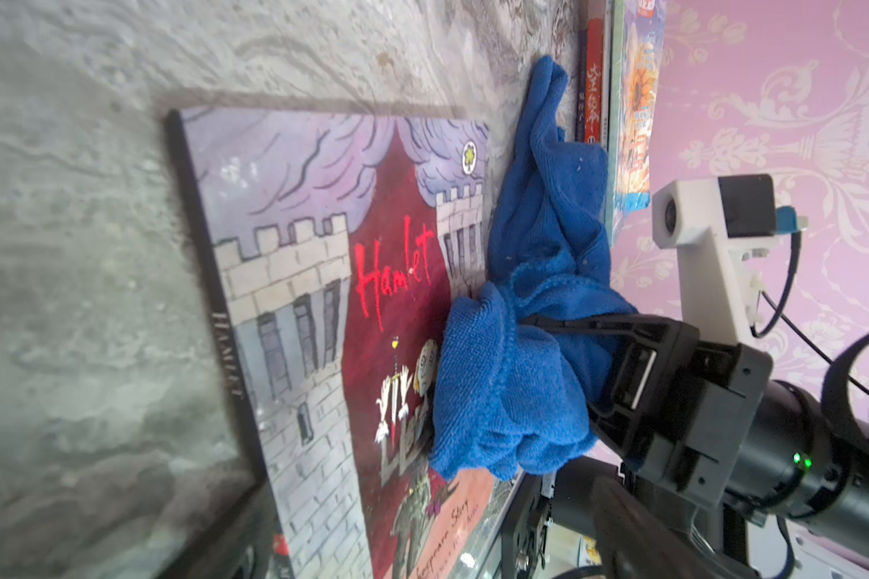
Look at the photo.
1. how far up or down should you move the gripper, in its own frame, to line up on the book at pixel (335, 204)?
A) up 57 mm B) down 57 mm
A
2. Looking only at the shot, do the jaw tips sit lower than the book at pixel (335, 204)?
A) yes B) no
A
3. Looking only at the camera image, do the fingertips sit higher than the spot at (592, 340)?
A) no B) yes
A
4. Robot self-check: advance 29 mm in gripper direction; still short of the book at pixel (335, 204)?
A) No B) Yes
B
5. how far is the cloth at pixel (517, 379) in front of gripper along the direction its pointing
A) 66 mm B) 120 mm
A
